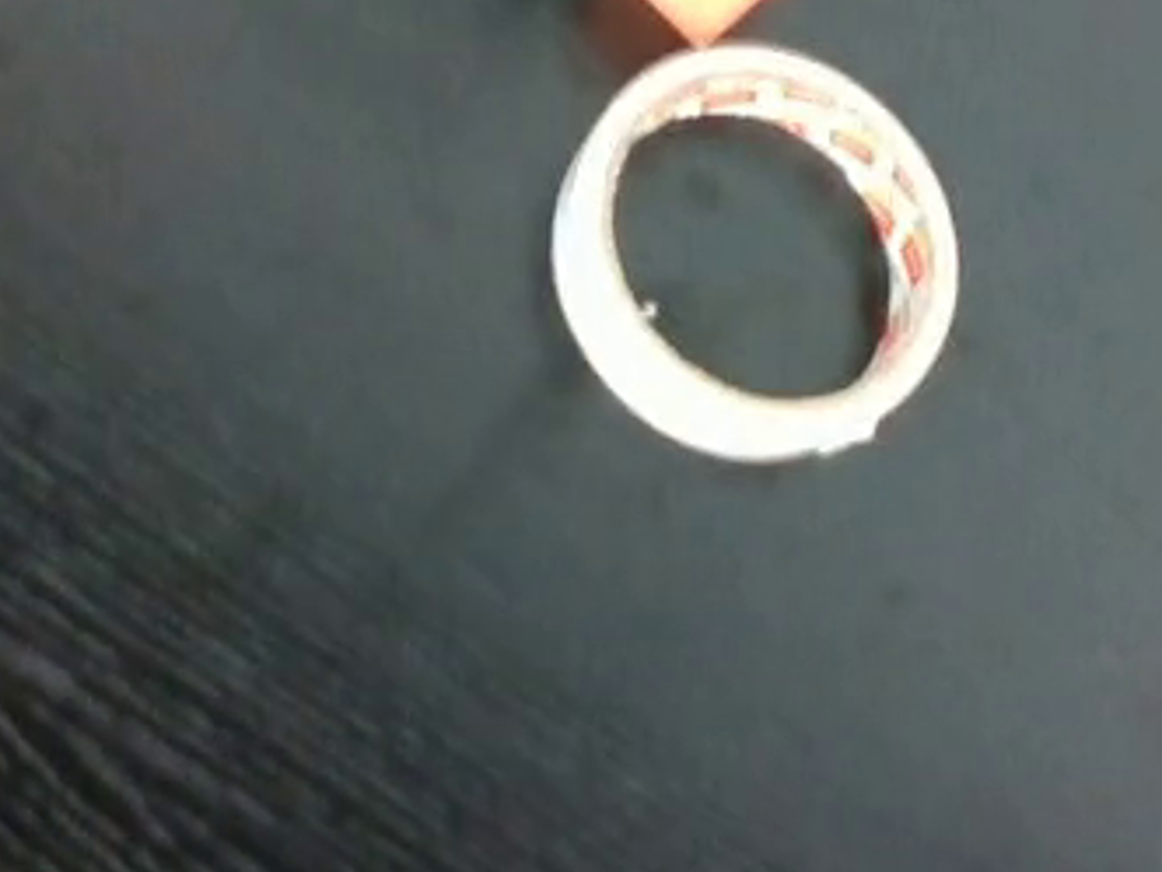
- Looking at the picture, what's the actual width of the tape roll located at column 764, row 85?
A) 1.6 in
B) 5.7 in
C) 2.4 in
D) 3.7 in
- D
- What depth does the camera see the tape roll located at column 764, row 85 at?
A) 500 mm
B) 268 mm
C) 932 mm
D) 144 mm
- A
